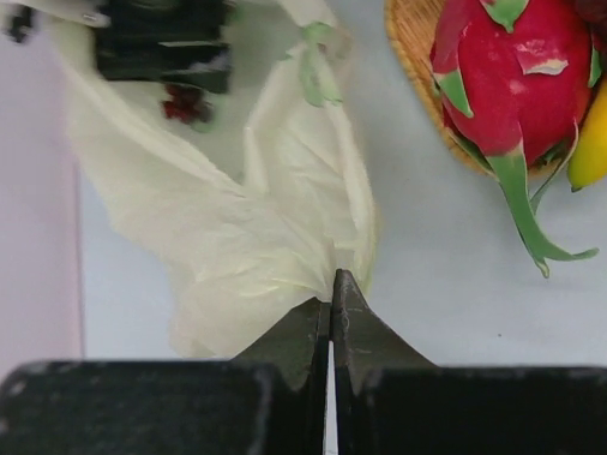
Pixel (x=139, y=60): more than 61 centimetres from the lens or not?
no
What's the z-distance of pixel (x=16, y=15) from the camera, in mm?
Estimated at 324 millimetres.
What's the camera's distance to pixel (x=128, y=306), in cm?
Estimated at 59.7 centimetres.
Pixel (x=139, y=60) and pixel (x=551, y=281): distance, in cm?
approx 33.0 centimetres
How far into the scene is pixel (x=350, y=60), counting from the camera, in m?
Depth: 0.389 metres.
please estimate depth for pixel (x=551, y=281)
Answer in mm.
The depth is 320 millimetres.
